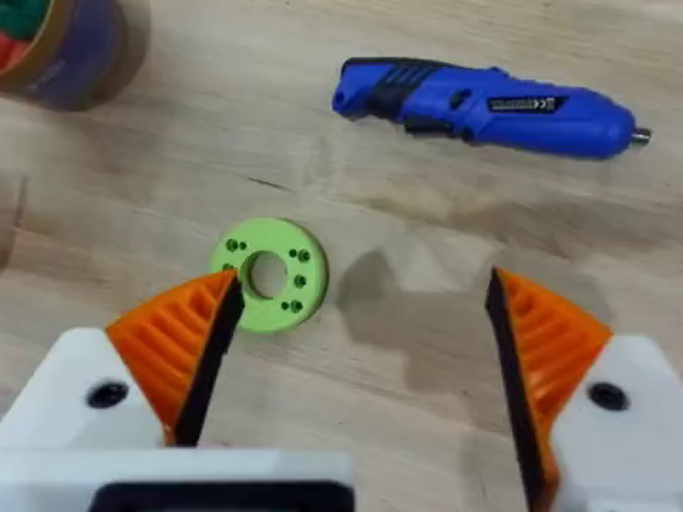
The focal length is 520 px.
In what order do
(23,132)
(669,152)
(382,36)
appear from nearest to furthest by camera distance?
(669,152), (382,36), (23,132)

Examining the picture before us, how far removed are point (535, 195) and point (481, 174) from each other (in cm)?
4.2

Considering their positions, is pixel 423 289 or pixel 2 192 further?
pixel 2 192

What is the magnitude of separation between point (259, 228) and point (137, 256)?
0.388 ft

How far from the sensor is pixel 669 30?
0.365 meters

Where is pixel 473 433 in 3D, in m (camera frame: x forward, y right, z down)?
(0.389, 0.098, 0.132)

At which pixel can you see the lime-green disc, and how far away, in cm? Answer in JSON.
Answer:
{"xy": [271, 273], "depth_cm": 41.4}

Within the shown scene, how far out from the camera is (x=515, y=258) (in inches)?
15.09

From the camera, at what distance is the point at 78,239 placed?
45.0 cm

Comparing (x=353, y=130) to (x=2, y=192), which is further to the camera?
(x=2, y=192)

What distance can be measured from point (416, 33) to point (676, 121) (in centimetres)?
19.8

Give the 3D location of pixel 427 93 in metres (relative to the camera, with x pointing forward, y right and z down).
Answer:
(0.335, 0.056, -0.106)

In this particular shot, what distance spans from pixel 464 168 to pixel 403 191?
49 mm

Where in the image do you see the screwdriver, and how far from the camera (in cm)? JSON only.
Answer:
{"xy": [485, 105], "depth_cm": 32.5}

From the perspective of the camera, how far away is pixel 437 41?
0.395 meters

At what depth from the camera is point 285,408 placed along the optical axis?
41.6cm

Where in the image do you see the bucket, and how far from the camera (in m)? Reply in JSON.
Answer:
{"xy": [23, 41], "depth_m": 0.381}

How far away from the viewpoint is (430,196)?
0.395 metres

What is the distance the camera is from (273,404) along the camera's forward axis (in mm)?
417

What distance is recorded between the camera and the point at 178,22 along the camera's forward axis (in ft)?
1.426
